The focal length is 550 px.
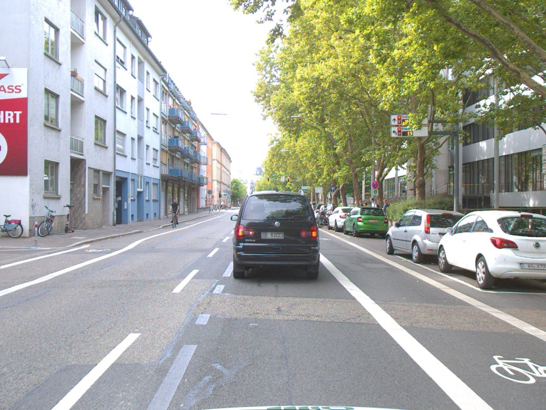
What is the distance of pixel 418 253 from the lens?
1508 cm

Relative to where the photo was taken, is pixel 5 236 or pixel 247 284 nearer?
pixel 247 284

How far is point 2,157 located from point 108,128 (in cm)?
1121

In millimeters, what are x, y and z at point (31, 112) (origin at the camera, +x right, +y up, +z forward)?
(-9522, 3456, 21820)

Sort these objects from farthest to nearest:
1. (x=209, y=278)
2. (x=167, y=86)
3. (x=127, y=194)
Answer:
(x=167, y=86) > (x=127, y=194) > (x=209, y=278)

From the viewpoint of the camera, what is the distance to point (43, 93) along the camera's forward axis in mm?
23068

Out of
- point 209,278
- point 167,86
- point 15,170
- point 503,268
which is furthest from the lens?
point 167,86

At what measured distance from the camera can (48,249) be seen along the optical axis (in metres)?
18.4

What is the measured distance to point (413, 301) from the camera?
8.85 m

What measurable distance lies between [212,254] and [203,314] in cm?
866

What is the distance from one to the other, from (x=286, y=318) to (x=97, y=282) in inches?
183

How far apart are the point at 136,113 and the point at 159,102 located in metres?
9.02

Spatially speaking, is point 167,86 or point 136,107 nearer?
point 136,107

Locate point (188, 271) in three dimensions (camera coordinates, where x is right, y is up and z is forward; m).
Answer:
(-1.85, -1.37, 12.07)

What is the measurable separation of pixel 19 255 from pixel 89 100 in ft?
48.2

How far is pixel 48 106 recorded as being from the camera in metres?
24.0

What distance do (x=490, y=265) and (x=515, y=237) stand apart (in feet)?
2.26

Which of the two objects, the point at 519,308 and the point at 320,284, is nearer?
the point at 519,308

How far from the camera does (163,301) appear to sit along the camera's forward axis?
27.8ft

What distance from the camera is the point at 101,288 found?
32.0ft

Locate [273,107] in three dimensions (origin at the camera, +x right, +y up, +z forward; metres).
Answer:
(0.04, 8.18, 48.31)

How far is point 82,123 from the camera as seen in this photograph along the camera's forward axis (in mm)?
28653

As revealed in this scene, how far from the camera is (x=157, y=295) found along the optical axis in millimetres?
9028
